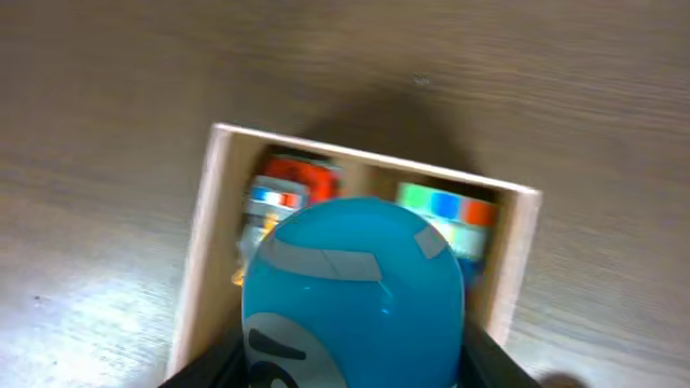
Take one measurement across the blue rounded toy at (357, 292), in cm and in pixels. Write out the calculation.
True size ≈ 4.6 cm
Edge pixels: (243, 292), (464, 292)
Size in pixels = 464 - 243 = 221 px
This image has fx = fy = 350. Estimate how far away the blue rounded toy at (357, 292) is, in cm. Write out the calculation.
Depth = focal length * true size / size in pixels = 350 * 4.6 / 221 = 7.3 cm
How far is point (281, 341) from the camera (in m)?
0.066
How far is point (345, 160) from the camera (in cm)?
30.4
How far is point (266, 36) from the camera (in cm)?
31.9
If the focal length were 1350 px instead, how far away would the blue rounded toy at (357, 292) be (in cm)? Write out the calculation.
Depth = focal length * true size / size in pixels = 1350 * 4.6 / 221 = 28.1 cm
